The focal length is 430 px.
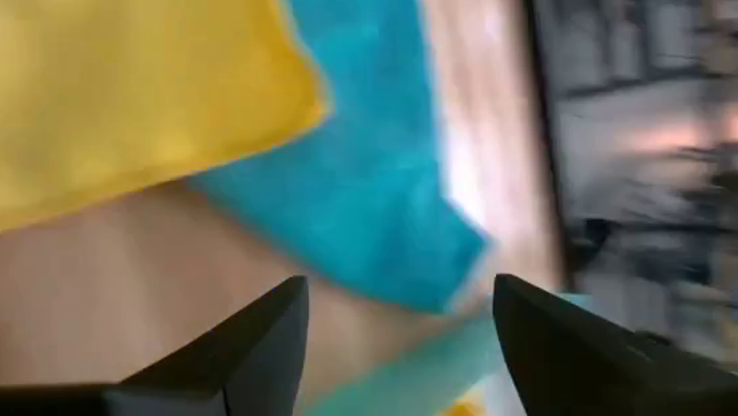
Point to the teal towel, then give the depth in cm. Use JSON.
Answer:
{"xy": [357, 177], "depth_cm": 22.5}

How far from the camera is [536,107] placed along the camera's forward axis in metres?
0.486

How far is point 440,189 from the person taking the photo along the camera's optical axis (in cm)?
26.5

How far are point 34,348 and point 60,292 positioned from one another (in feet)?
0.065

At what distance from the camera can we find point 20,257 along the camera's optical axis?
14.2 cm

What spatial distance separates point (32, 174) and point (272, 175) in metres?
0.086

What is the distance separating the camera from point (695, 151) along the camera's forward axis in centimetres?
259.5

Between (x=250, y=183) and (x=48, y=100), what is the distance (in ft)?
0.246

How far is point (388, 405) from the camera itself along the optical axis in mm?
269

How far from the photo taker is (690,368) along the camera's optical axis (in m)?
0.061

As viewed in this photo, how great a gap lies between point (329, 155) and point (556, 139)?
38.0cm

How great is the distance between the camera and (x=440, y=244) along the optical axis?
25.8cm

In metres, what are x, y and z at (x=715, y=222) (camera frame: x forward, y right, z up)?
(2.511, 2.007, -0.085)

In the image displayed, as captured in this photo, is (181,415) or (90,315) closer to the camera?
(181,415)

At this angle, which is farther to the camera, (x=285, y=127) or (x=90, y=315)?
(x=285, y=127)

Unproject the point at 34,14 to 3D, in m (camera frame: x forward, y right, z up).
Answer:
(0.136, -0.106, 0.061)

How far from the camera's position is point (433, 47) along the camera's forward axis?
33.7 centimetres

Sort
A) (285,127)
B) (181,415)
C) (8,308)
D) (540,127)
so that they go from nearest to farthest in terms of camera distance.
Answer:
(181,415) < (8,308) < (285,127) < (540,127)
